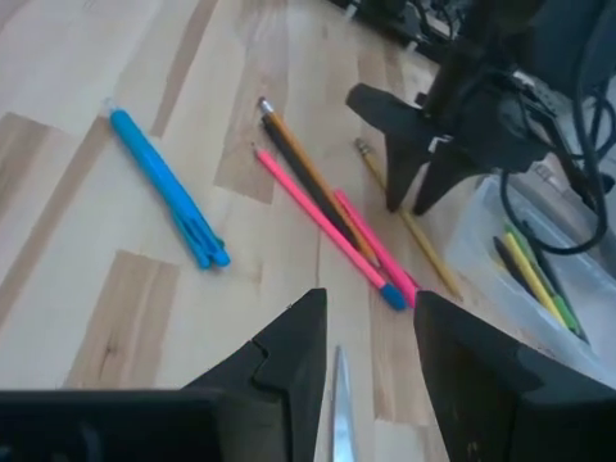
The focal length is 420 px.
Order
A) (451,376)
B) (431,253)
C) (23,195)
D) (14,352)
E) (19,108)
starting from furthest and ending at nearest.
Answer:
(431,253), (19,108), (23,195), (14,352), (451,376)

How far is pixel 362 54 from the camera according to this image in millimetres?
545

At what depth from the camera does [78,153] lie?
0.277 meters

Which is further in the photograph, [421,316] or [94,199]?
[94,199]

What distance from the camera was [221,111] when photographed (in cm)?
36.0

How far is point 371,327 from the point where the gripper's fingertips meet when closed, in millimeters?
207

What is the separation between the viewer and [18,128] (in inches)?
10.57

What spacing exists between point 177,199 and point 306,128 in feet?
0.548

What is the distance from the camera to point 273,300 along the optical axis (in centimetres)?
28.2

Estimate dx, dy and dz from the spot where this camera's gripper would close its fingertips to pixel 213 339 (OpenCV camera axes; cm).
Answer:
(-7.3, 4.5, 14.1)

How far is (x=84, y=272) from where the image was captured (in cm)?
23.8

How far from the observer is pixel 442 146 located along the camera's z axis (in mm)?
382

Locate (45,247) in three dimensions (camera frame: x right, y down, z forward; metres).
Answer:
(-0.143, 0.009, 0.236)

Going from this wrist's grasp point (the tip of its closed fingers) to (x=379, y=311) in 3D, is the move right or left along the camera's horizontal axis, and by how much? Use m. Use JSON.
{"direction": "right", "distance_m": 0.038}

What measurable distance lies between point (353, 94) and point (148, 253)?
0.199 meters

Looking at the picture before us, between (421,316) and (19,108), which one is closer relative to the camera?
(421,316)

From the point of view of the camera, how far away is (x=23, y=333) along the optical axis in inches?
8.26

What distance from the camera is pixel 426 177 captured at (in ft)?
1.303

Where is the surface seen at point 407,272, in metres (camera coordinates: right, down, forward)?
(0.087, 0.036, 0.356)

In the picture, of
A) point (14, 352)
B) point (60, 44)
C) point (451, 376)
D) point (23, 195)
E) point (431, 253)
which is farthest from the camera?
point (431, 253)

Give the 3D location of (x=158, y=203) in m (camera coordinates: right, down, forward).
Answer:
(-0.099, -0.018, 0.284)

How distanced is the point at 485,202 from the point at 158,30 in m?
0.370

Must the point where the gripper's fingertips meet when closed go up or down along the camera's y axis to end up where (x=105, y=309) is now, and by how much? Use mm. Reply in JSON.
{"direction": "down", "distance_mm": 23}

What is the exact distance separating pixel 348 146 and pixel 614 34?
23.2 cm

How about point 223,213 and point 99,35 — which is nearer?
point 223,213

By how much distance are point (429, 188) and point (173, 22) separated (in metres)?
0.287

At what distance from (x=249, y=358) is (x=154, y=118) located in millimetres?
294
